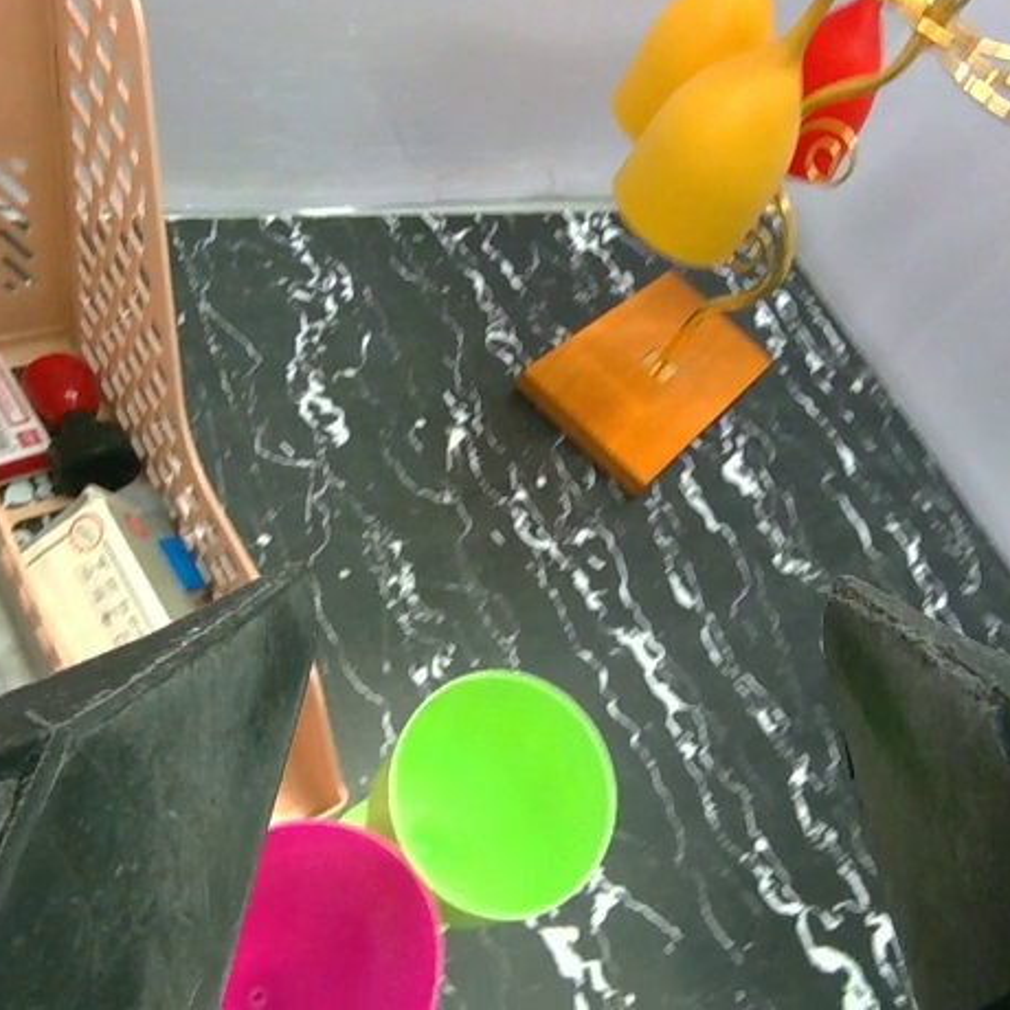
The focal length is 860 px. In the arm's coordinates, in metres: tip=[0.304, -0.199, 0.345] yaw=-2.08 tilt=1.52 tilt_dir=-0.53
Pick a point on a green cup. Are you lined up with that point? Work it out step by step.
Green cup: at (495, 784)
Where the gripper would land if it went straight down: (348, 838)
Offset right in the picture ≈ 0.064 m
Offset up in the picture ≈ 0.041 m
Picture right, in the arm's axes = (cos(yaw), sin(yaw)) = (cos(-2.08), sin(-2.08)) = (-0.487, -0.873)
Picture up, in the arm's axes = (-sin(yaw), cos(yaw)) = (0.873, -0.487)
Move = offset right · picture right + offset up · picture up = 0.064 · (-0.487, -0.873) + 0.041 · (0.873, -0.487) = (0.005, -0.076) m
New position = tip + move = (0.304, -0.199) + (0.005, -0.076) = (0.309, -0.275) m
Distance to move = √(0.005² + (-0.076)²) = 0.076 m
Lined up (within 0.02 m)? 0.076 ≥ 0.02, so no
